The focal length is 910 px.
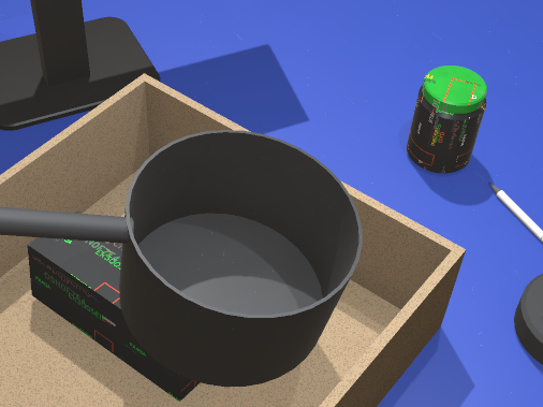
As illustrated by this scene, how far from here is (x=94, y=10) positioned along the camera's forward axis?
4.218 ft

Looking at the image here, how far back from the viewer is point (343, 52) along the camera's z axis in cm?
124.8

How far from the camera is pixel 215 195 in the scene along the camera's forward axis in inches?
34.70

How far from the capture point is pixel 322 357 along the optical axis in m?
0.896

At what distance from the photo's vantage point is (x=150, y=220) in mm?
853

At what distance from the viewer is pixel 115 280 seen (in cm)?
85.1

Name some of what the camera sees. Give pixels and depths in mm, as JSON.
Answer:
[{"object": "pot", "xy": [211, 247], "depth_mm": 873}, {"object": "jar", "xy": [446, 119], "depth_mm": 1027}]

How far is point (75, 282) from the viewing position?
0.853 metres
